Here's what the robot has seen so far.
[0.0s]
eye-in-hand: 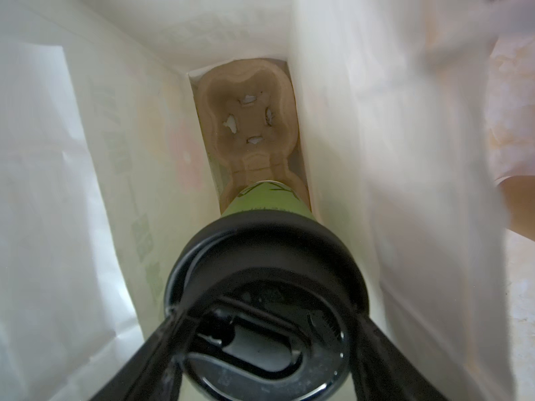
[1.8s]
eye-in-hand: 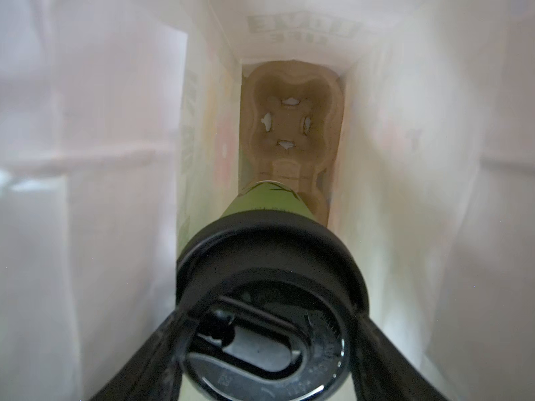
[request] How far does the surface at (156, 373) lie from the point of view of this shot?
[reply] Close to 6.4 cm.
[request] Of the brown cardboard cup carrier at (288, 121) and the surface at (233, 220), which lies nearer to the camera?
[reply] The surface at (233, 220) is nearer the lens.
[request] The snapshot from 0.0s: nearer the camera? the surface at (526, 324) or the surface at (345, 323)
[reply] I'd say the surface at (345, 323).
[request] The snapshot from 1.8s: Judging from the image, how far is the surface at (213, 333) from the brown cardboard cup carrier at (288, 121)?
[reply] Around 21.4 cm, point to point.
